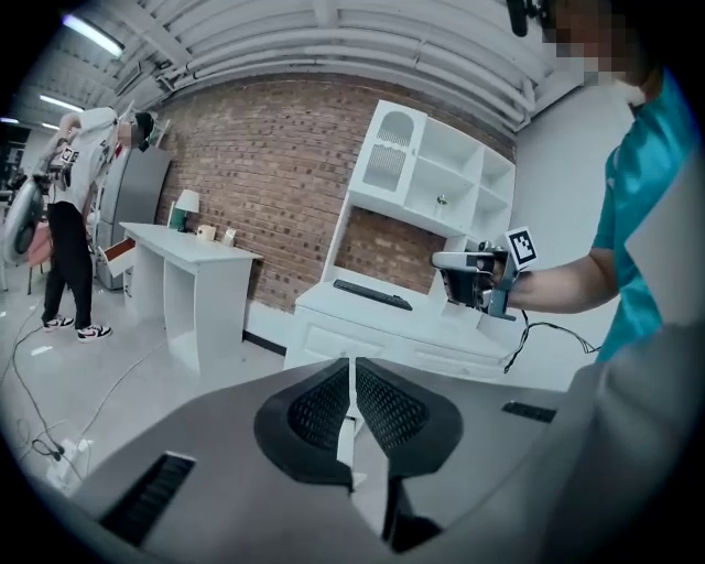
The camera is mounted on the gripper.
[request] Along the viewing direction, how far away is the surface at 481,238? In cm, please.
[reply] 100.4cm.
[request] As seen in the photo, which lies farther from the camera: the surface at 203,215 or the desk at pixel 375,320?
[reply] The surface at 203,215.
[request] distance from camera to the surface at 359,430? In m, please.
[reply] 0.671m.
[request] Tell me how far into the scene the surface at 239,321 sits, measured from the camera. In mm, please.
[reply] 1133mm.
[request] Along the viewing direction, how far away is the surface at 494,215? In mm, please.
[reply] 906mm.
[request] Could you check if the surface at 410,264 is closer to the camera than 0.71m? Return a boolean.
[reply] False
